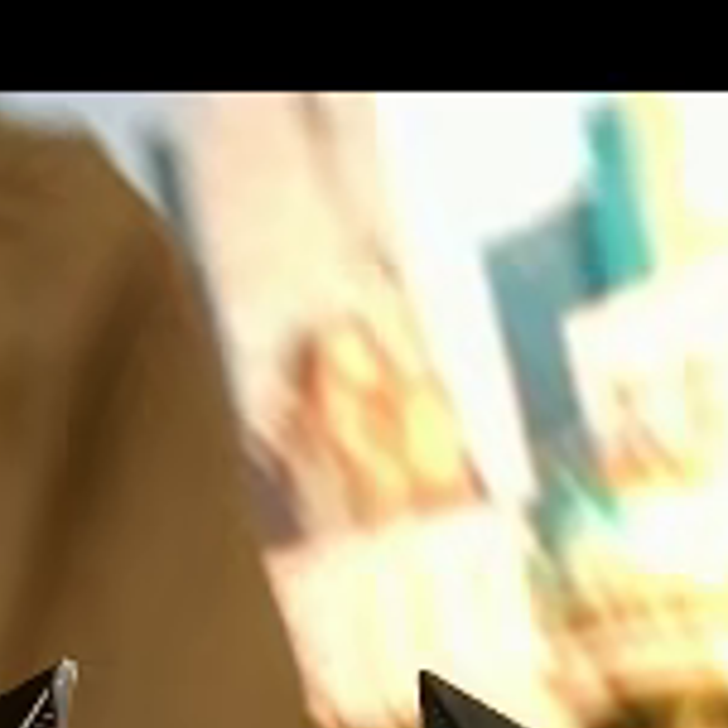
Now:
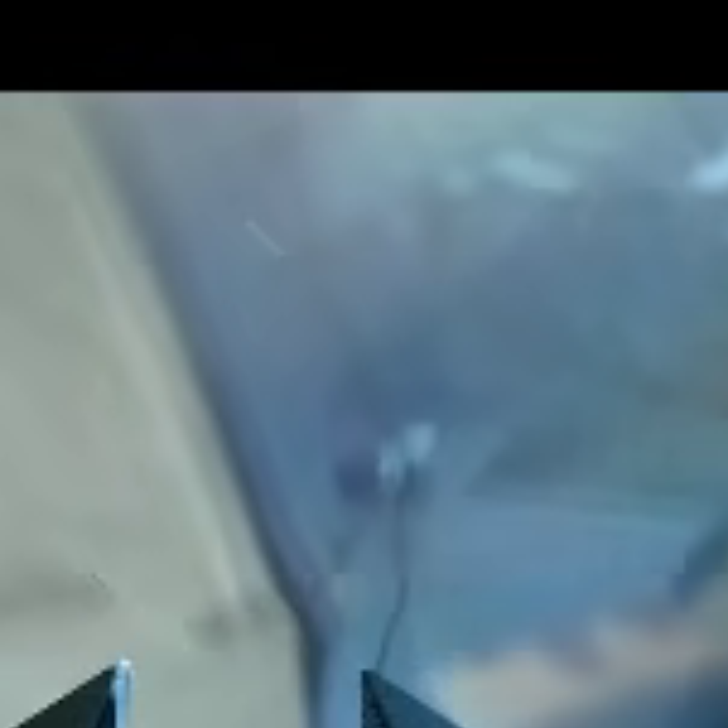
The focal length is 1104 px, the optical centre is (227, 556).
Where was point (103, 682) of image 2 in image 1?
on the gripper
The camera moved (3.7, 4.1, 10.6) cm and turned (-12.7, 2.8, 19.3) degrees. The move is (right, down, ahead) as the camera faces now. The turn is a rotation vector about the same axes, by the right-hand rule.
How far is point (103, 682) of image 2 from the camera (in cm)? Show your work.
Match in image 1: it moves with the camera, so can't triangulate
Depth: about 19.0 cm
